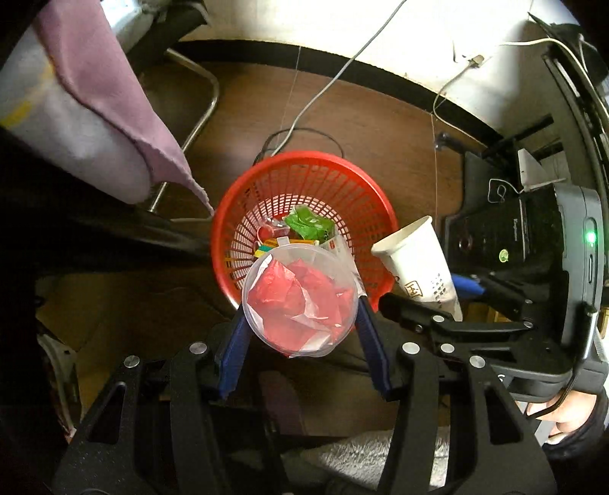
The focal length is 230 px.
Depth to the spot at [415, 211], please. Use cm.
73.8cm.

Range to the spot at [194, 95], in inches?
26.5in.

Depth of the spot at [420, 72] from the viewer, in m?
0.612m.

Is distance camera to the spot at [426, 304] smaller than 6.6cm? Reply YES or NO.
NO.

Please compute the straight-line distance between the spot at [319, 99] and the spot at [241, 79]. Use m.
0.306m.

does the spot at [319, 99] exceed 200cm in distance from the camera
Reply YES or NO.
NO.

